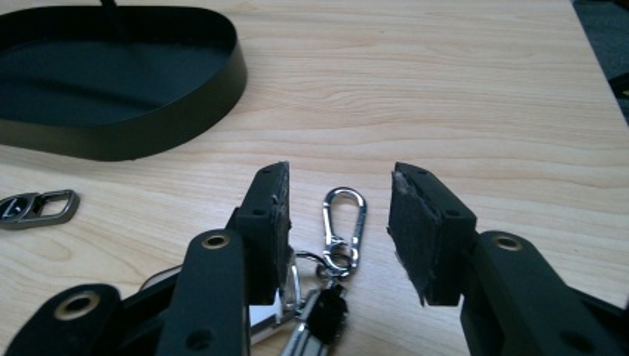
**Question:** Can you estimate how wide the metal carabiner clip at pixel (x=341, y=252) actually is in metres? Roughly is fine. Number only.
**Answer:** 0.02

**Question:** Compute the depth of the metal carabiner clip at pixel (x=341, y=252) in camera coordinates. (Unit: metres) Roughly is fine. Number only.
**Answer:** 0.15

